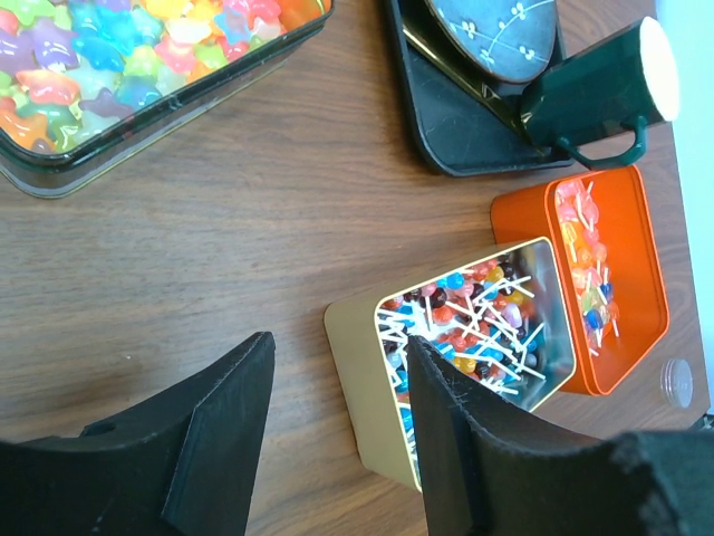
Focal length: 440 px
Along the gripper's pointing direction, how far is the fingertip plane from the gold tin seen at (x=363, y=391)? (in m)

0.04 m

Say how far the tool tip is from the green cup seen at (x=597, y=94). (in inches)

13 in

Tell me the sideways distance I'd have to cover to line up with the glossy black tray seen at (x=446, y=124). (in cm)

right by 8 cm

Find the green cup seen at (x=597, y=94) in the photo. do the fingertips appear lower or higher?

lower

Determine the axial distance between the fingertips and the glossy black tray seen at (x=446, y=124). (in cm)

24 cm

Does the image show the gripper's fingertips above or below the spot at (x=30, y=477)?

above

